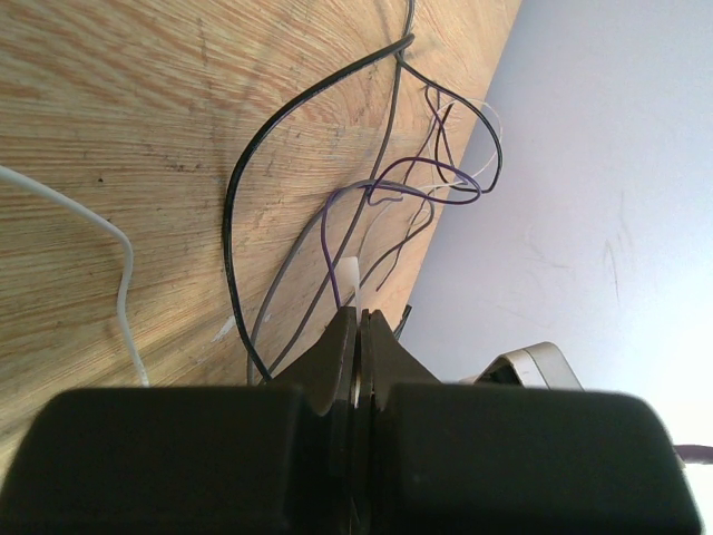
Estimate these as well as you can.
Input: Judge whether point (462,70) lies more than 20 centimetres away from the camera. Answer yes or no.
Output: Yes.
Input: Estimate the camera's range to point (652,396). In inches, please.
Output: Approx. 27.1 inches.
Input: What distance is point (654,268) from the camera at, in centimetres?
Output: Approx. 62.7 centimetres.
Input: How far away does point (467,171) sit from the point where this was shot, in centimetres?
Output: Approx. 68.1 centimetres.
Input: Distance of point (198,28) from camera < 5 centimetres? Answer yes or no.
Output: No.
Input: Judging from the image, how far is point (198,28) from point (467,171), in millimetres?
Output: Approx. 626 millimetres.
